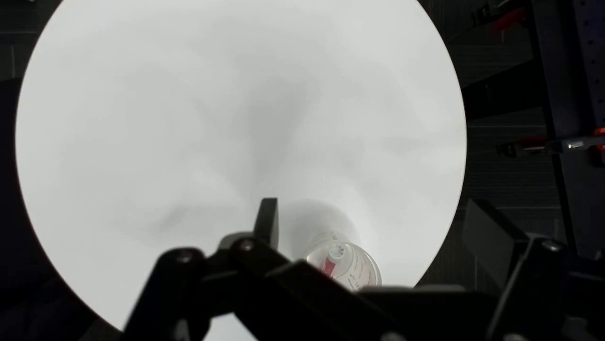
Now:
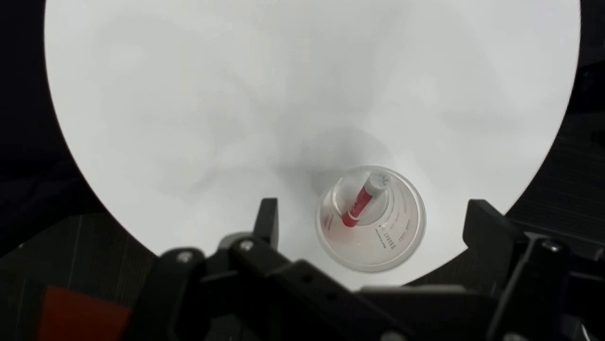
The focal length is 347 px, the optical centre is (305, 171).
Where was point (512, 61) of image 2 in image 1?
[416, 118]
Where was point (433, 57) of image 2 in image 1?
[355, 129]
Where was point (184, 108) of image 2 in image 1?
[163, 220]
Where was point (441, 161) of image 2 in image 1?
[385, 208]
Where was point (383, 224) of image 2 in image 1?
[353, 274]
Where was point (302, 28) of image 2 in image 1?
[245, 132]
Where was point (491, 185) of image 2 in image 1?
[429, 216]
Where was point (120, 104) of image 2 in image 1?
[105, 232]
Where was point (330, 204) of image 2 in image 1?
hidden
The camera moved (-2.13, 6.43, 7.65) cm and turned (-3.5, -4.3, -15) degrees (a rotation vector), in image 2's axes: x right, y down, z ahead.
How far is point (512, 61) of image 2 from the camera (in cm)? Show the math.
In image 1: (416, 118)
Lens distortion: small
Corrected for the turn = (416, 118) rotated by (3.5, 4.3, 15) degrees = (460, 130)
Parallax in y = 130 - 61 = 69 px
Pixels from centre = 130 - 171 = -41 px
Depth = (focal length * move down - pixels from centre * move ahead) / parallax = (347 * 6.43 - (-41) * 7.65) / 69 = (2231.21 - (-313.65)) / 69 = 2544.86 / 69 = 36.9 cm
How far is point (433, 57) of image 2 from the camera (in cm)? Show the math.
In image 1: (355, 129)
Lens distortion: small
Corrected for the turn = (355, 129) rotated by (3.5, 4.3, 15) degrees = (394, 125)
Parallax in y = 125 - 57 = 68 px
Pixels from centre = 125 - 171 = -46 px
Depth = (focal length * move down - pixels from centre * move ahead) / parallax = (347 * 6.43 - (-46) * 7.65) / 68 = (2231.21 - (-351.9)) / 68 = 2583.11 / 68 = 38.0 cm
